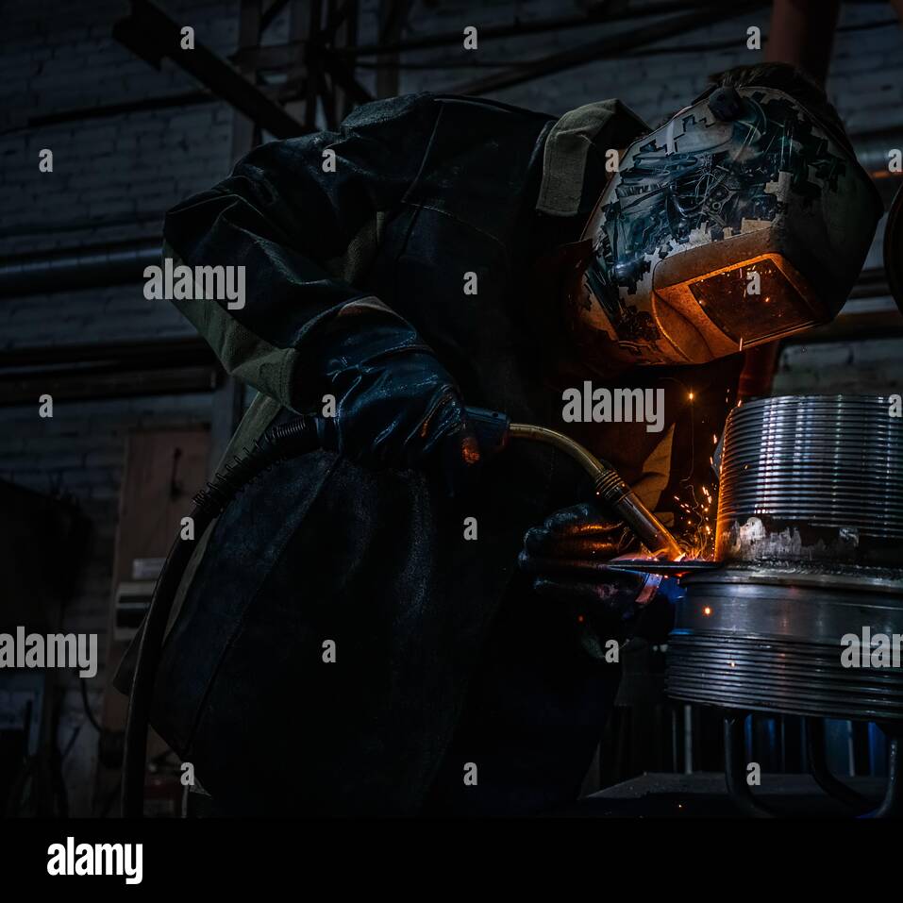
### closest to cam between the metal workpiece at pixel (811,649) and the welder's sleeve at pixel (298,240)? Reply in plain English.
The metal workpiece at pixel (811,649) and the welder's sleeve at pixel (298,240) differ in depth, and the closer of them is the metal workpiece.

### The welding helmet at pixel (727,231) — how wide is it in reality, in metres? A rough figure will do. Reply in plain English.
In reality, the welding helmet at pixel (727,231) is 0.3 metres wide.

### Is the welder's right glove at pixel (392,401) more than 0.07 metres in width? (Y/N)
Y

### The welder's right glove at pixel (392,401) — depth, in metres? A rough figure will do. Reply in plain English.
The distance between the lens and the welder's right glove at pixel (392,401) is 1.3 metres.

